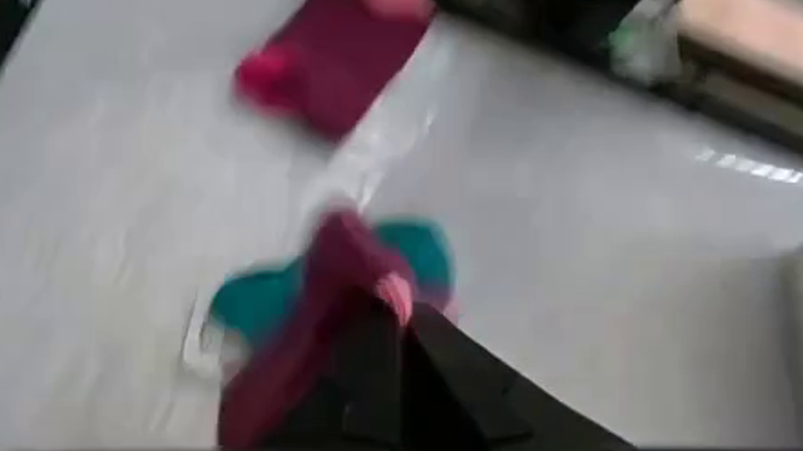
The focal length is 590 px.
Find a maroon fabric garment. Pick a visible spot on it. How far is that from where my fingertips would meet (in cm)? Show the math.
Where the fingertips would meet: pixel (396, 334), depth: about 10.9 cm
Maroon fabric garment: pixel (331, 59), depth: about 37.8 cm
Forward = object depth - fingertip depth = 37.8 - 10.9 = 26.9 cm
Right of the fingertips: about -1.6 cm
Down from the fingertips: about -13.0 cm
Straight-line distance = sqrt(forward^2 + right^2 + down^2) = sqrt(26.9^2 + (-1.6)^2 + (-13.0)^2) = 29.9 cm
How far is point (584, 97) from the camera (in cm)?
44.9
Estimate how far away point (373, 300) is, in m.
0.11
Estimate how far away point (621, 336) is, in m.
0.38
